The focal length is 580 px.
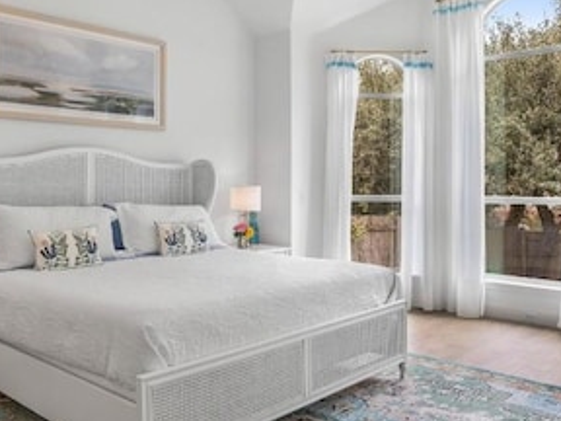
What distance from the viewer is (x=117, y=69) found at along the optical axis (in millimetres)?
4476

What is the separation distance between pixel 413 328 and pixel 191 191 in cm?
218

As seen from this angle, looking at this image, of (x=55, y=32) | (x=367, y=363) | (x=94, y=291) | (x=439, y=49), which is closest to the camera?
(x=94, y=291)

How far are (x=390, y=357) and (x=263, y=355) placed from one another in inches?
42.8

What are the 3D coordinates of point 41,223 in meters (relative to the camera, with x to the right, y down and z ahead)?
(-1.50, 0.08, 3.60)

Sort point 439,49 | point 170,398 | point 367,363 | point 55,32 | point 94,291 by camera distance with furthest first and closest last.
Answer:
point 439,49 → point 55,32 → point 367,363 → point 94,291 → point 170,398

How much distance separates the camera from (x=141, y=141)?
4715mm

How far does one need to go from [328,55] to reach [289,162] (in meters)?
1.17

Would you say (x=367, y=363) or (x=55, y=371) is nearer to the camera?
(x=55, y=371)

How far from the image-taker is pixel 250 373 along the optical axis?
8.63ft

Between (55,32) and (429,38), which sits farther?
(429,38)

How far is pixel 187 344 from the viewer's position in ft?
7.85

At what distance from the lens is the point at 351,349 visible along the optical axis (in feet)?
10.6

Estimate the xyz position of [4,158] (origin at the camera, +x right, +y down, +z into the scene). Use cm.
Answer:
(-185, -35, 383)

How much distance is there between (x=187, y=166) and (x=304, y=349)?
8.19 feet

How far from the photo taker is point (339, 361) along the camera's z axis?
314cm

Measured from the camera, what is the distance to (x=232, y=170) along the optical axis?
5502 mm

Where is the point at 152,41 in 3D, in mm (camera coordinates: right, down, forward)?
(-1048, -1378, 4699)

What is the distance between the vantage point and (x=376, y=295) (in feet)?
11.3

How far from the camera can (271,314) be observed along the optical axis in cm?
278

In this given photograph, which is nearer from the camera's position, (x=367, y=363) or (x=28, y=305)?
(x=28, y=305)

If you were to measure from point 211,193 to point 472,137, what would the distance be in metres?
2.34

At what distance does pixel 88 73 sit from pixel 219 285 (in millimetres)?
2283
